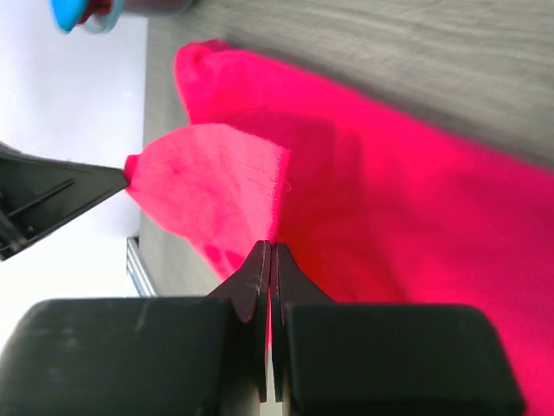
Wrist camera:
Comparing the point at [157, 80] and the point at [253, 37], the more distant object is the point at [157, 80].
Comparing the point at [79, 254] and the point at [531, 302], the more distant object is the point at [79, 254].
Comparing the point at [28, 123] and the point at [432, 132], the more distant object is the point at [28, 123].
